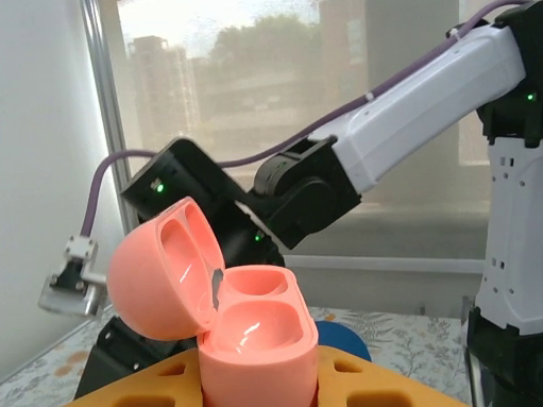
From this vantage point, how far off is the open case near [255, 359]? 2.6 in from the camera.
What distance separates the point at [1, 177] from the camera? Close to 28.8 in.
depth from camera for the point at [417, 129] About 13.4 in from the camera.
